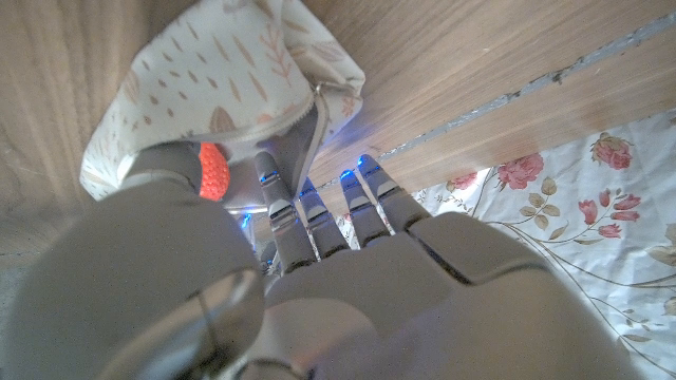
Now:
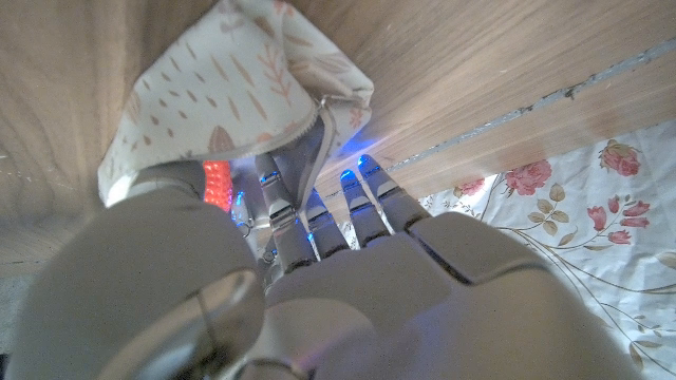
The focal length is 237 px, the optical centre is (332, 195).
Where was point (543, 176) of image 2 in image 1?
[535, 170]
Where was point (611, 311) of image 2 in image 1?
[599, 305]
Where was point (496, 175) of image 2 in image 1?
[489, 169]
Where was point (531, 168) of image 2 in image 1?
[524, 161]
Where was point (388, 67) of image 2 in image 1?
[360, 39]
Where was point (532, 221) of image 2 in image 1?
[524, 215]
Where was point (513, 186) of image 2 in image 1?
[506, 180]
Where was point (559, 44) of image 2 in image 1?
[543, 20]
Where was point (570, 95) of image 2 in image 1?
[558, 80]
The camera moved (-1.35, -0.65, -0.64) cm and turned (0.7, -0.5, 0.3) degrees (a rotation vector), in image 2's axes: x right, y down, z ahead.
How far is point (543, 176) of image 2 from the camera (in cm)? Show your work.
Same point in image 1: (535, 170)
Lens distortion: small
Corrected for the turn = (535, 170) rotated by (-0.7, 0.5, -0.3) degrees = (538, 172)
Parallax in x = 538 - 543 = -5 px, too small to triangulate
Depth by eye ~ 37.3 cm
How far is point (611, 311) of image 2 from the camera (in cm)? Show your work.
Same point in image 1: (599, 305)
Lens distortion: small, but non-square pixels can throw off triangulation
Depth by eye ~ 31.2 cm
